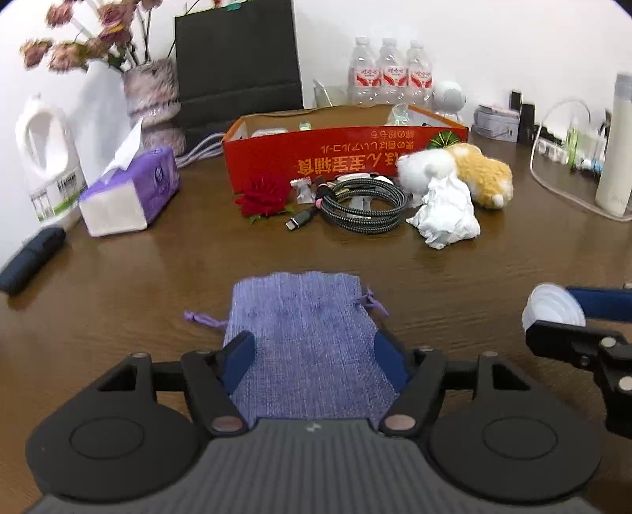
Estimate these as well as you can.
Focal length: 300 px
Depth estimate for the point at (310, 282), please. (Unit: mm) 192 mm.
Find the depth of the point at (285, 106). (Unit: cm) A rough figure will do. 52 cm.
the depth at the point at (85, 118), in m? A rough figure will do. 0.48 m.
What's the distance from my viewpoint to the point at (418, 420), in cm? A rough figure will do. 6 cm.
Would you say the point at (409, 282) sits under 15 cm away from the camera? No.
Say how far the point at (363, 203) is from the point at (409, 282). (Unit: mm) 119 mm.
